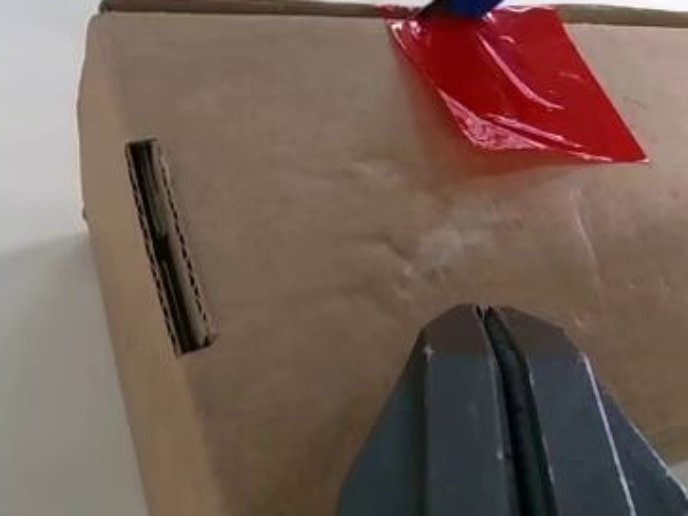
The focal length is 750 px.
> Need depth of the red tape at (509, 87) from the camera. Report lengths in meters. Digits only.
0.134
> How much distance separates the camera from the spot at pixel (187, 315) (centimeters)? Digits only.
9.6
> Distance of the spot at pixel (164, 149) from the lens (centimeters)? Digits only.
11.1
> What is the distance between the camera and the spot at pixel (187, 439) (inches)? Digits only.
3.6
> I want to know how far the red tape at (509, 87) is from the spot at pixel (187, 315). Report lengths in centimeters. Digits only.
7.4
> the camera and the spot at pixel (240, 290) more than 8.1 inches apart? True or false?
false
